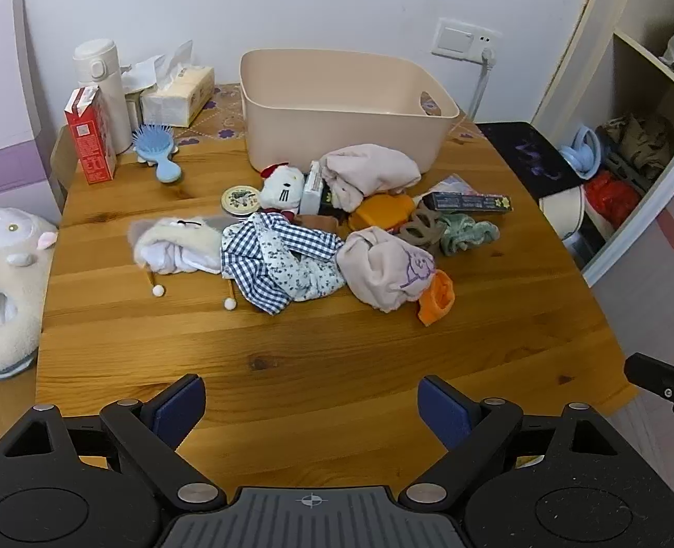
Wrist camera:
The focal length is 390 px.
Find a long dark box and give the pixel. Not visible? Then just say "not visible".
(470, 202)
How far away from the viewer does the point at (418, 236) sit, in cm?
Its depth is about 49.6 cm.
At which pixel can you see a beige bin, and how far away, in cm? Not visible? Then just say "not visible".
(345, 114), 45.9 cm
